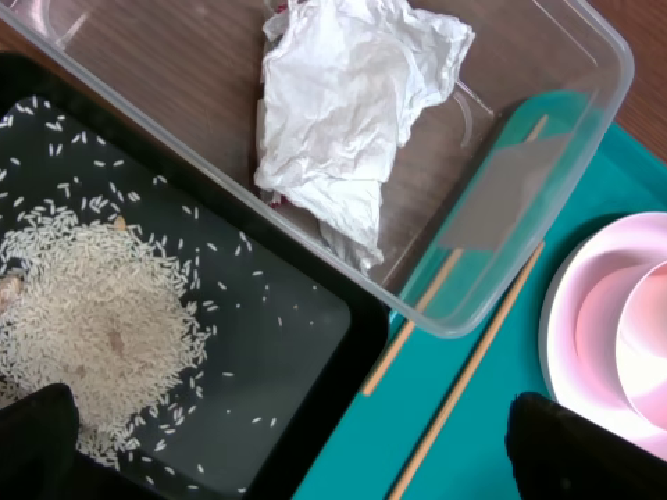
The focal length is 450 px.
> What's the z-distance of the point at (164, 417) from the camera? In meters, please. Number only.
0.270
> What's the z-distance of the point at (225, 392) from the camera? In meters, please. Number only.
0.280
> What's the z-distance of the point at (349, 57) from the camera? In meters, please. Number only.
0.258
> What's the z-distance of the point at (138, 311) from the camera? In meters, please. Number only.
0.266
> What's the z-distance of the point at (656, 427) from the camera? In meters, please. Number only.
0.321
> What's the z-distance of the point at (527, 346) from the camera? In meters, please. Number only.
0.342
